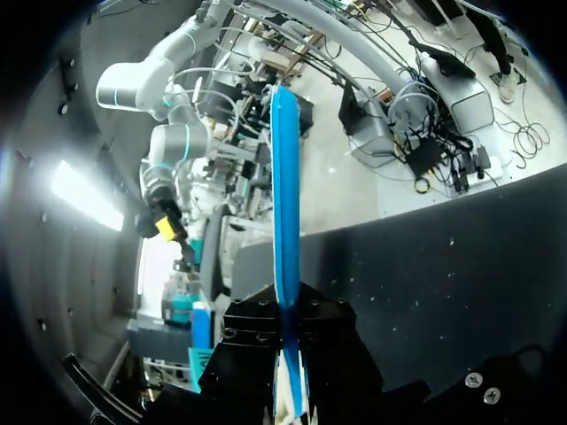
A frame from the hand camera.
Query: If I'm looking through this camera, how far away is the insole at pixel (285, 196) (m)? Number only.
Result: 0.075
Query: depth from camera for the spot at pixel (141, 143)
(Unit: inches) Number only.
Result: 129.1
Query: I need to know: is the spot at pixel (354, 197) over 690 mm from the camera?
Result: yes
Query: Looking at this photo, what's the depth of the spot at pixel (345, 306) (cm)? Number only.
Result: 8.2
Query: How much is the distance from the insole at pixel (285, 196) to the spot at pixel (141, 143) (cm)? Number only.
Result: 518.5
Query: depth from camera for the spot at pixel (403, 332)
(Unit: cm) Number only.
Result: 13.2
